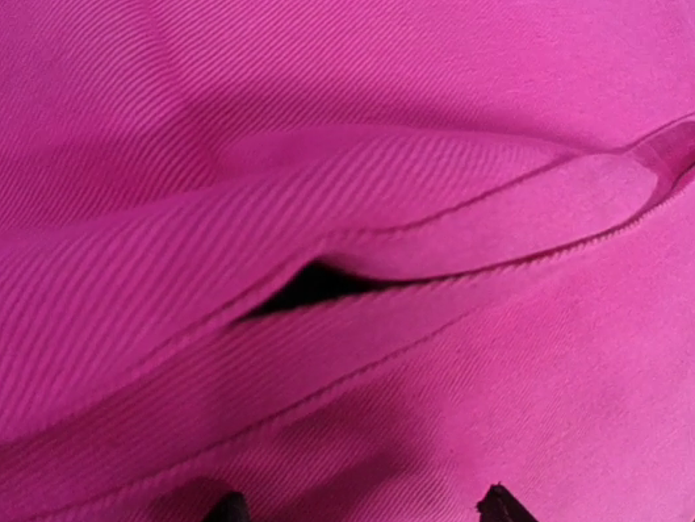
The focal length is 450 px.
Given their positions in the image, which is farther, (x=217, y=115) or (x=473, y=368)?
(x=473, y=368)

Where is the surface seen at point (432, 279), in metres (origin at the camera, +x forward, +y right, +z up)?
(0.104, 0.020, -0.004)

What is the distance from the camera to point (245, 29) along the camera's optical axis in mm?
97

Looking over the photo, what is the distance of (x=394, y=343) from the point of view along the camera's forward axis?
10.7cm

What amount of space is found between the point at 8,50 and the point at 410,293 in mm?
111

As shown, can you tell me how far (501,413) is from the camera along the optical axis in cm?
11.8

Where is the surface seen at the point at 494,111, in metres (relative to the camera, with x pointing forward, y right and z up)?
(0.122, 0.043, 0.044)

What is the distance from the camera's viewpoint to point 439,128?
0.115 m

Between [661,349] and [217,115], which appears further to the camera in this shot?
[661,349]

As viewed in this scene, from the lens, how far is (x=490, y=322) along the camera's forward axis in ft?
0.385

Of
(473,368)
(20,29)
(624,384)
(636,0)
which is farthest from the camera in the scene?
(636,0)

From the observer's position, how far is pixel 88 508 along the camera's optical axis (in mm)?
73

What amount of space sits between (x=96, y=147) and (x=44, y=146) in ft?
0.041

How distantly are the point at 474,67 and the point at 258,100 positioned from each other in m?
0.065

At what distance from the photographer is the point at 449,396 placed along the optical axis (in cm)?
11.2

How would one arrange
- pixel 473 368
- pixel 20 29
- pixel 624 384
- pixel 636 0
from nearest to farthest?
pixel 20 29 < pixel 473 368 < pixel 624 384 < pixel 636 0

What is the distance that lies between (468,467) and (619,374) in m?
0.071

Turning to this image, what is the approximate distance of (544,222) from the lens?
0.383ft

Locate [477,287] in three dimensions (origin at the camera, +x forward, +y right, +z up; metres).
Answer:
(0.112, 0.033, -0.007)

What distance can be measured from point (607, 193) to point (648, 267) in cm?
4.1

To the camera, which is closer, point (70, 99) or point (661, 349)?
point (70, 99)

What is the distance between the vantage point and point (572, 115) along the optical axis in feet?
0.441
